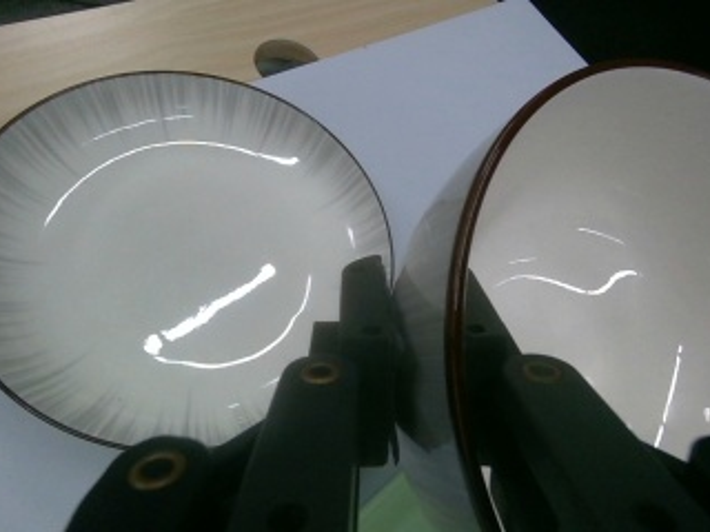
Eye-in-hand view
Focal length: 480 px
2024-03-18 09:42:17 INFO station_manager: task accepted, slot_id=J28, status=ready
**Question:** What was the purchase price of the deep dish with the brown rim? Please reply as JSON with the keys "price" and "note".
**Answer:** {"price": null, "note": "The purchase price cannot be determined from the photo."}

**Question:** Which sits in front relative to the camera, the white bowl at (651, 275) or the shallow white plate at (151, 242)?
**Answer:** The white bowl.

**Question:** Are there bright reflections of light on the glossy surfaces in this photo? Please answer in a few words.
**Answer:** Yes, several bright reflections.

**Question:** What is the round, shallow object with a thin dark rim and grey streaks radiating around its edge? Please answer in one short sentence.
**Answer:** It is a plate.

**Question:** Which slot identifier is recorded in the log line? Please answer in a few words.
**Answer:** J28

**Question:** Tell me the distance from the viewpoint to the spot at (271, 52). I need it in cm.
**Answer:** 34.5 cm.

